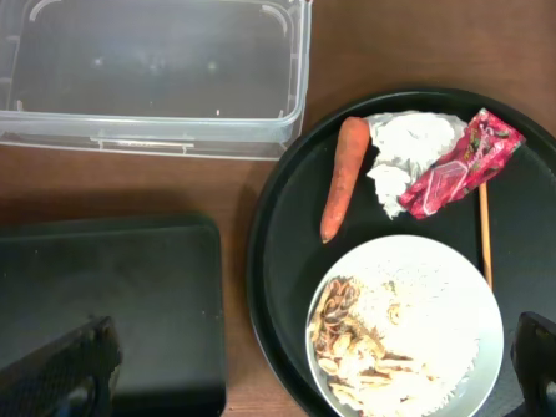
### side-to-side offset of the plate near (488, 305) from fingertips
Measure in centimetres.
right by 16.3

### Advance the TCP 40cm along its approach direction: would it remain short of the plate?
no

